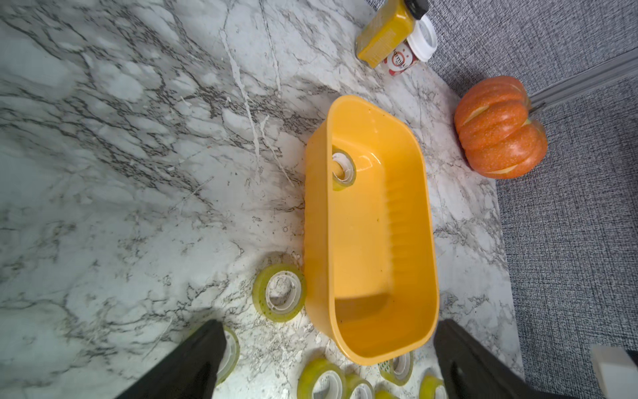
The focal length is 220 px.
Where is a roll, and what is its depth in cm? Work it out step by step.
Pixel: (280, 273)
Opposite edges: (252, 292), (306, 292)
Apparent size = 306 - 252 = 54 px
Physical size ≈ 4.8 cm
Distance = focal length * physical size / apparent size = 220 * 4.8 / 54 = 19.6 cm
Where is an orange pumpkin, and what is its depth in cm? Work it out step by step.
Pixel: (503, 140)
Opposite edges: (476, 84), (521, 175)
Apparent size = sqrt((521 - 476)^2 + (175 - 84)^2) = 102 px
Physical size ≈ 20.3 cm
Distance = focal length * physical size / apparent size = 220 * 20.3 / 102 = 43.8 cm
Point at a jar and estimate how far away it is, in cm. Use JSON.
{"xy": [417, 47], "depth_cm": 33.8}
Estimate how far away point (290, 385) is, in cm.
20.4
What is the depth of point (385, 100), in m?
0.381
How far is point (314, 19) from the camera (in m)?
0.312
